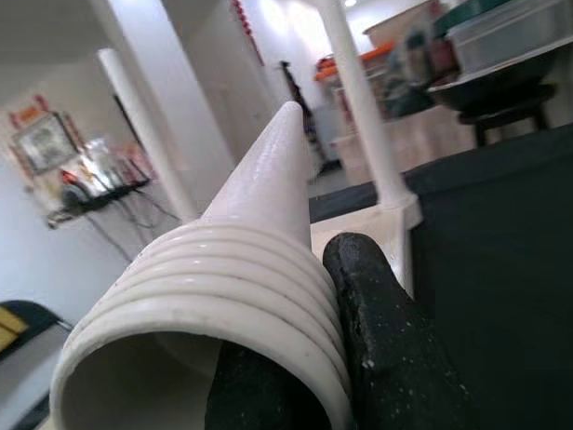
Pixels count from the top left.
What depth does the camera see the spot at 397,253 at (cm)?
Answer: 42.3 centimetres.
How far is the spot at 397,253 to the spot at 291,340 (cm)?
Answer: About 38.5 centimetres, straight-line.
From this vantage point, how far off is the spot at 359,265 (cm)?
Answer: The depth is 7.5 centimetres.
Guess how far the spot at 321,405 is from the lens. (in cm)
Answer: Around 6.0 centimetres.
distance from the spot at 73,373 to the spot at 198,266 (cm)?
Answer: Around 2.8 centimetres, point to point.
